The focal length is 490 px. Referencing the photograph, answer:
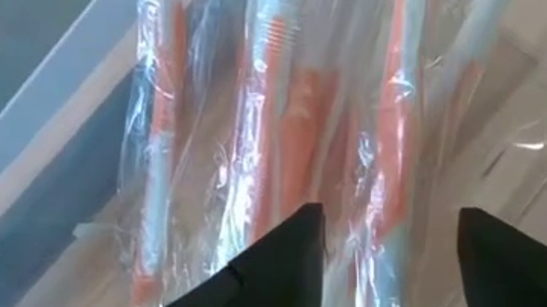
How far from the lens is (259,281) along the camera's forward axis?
0.236ft

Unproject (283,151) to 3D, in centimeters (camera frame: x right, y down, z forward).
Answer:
(0.3, -0.1, 11.0)

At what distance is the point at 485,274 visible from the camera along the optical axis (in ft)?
0.27

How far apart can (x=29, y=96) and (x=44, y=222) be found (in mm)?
62

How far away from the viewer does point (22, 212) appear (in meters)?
0.17

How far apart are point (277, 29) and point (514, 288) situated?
0.07 metres

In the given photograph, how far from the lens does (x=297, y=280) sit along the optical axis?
7.5cm

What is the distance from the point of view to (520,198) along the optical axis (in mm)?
171

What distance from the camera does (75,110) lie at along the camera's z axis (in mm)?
160

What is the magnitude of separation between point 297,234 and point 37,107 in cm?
9.2

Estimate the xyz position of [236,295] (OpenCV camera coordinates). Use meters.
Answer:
(-0.005, 0.019, 0.068)

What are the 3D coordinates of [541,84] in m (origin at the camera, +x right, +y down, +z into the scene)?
(0.101, -0.026, 0.173)

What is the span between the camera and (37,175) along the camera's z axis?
16.5 cm

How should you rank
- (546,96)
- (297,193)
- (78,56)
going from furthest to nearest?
(546,96) > (78,56) > (297,193)

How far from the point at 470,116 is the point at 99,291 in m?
0.16

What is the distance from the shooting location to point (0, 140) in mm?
145

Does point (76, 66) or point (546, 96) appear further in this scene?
point (546, 96)

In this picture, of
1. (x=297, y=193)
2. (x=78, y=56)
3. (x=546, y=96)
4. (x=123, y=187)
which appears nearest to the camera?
(x=297, y=193)

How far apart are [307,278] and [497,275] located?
3.2cm

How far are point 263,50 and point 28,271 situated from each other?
0.455 ft

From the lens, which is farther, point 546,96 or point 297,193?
point 546,96

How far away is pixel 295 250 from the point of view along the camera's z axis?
0.271 feet

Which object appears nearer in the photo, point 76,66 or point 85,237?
point 76,66
